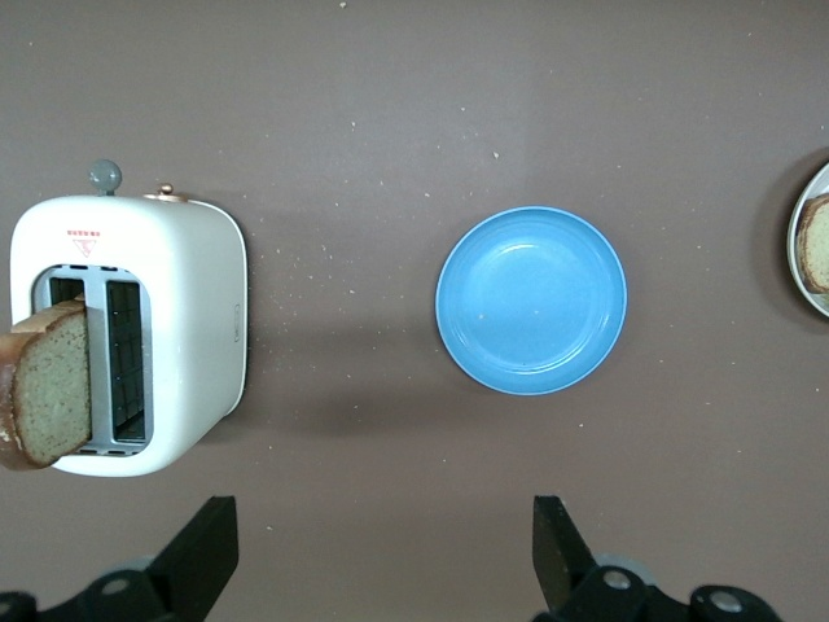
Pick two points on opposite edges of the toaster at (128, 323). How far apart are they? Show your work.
True size ≈ 21.7 cm
Edges: (128, 197), (128, 474)
Apparent size = 474 − 197 = 277 px
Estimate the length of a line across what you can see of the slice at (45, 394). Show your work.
True size ≈ 10.9 cm
Edges: (45, 310), (45, 467)
Apparent size = 467 − 310 = 157 px
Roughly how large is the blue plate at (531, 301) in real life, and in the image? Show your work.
True size ≈ 19.9 cm
Edges: (463, 368), (599, 232)
Apparent size = √((599 − 463)² + (368 − 232)²) = 192 px
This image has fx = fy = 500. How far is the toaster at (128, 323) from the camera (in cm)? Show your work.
Depth = focal length × true size / apparent size = 500 × 21.7 / 277 = 39.2 cm
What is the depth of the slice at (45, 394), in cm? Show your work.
Depth = focal length × true size / apparent size = 500 × 10.9 / 157 = 34.7 cm
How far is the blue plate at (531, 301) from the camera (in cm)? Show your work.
Depth = focal length × true size / apparent size = 500 × 19.9 / 192 = 51.8 cm
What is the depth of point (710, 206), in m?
0.530
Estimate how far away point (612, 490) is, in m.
0.586
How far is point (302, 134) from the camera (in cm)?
50.8
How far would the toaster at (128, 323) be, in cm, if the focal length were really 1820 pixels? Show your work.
Depth = focal length × true size / apparent size = 1820 × 21.7 / 277 = 142.6 cm
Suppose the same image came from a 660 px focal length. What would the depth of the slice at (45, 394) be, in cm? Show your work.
Depth = focal length × true size / apparent size = 660 × 10.9 / 157 = 45.8 cm
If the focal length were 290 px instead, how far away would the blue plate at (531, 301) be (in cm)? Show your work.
Depth = focal length × true size / apparent size = 290 × 19.9 / 192 = 30.1 cm
